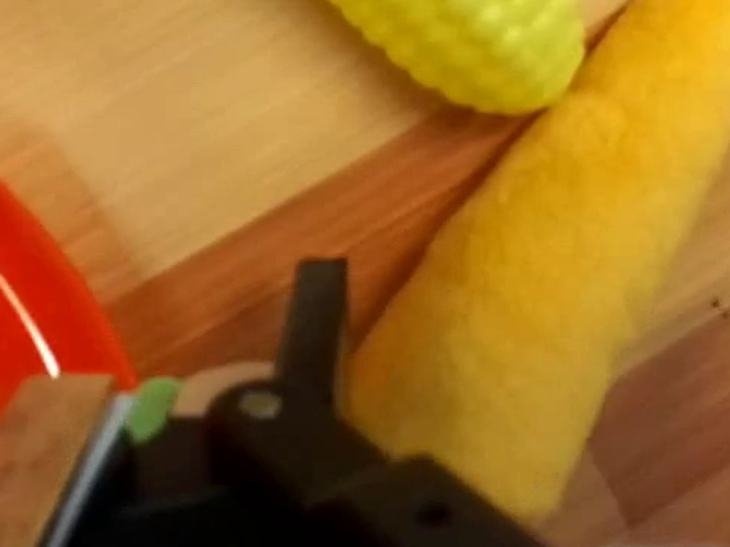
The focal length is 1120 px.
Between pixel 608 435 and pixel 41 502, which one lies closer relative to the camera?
pixel 41 502

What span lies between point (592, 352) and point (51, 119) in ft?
0.296

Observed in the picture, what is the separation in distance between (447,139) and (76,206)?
60 millimetres

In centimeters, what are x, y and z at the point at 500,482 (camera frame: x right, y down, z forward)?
(2.0, 3.1, 16.7)

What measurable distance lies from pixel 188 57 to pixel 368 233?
0.041 meters

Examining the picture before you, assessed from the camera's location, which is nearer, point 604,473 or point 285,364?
point 285,364

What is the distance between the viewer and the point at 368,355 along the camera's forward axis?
0.576ft

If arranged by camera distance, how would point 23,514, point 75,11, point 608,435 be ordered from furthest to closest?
point 608,435 → point 75,11 → point 23,514

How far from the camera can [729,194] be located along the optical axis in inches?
7.64

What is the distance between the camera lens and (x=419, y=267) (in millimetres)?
179

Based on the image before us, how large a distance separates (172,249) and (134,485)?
0.072m

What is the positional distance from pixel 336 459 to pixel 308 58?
89mm

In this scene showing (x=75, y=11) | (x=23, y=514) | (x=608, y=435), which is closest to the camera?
(x=23, y=514)

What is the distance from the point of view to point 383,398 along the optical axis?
0.169 metres

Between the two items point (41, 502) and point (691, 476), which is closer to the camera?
point (41, 502)

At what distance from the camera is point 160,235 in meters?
0.182

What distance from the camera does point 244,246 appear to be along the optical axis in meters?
0.185

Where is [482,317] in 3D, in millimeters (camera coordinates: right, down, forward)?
(18, 6, 166)

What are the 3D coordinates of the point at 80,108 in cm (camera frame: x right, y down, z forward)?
(-4.4, -2.6, 17.4)

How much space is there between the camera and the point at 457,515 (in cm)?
9.4

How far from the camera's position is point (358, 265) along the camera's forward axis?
0.618 ft

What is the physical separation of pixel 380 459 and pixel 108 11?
9.7cm

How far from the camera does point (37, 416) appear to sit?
0.371 feet
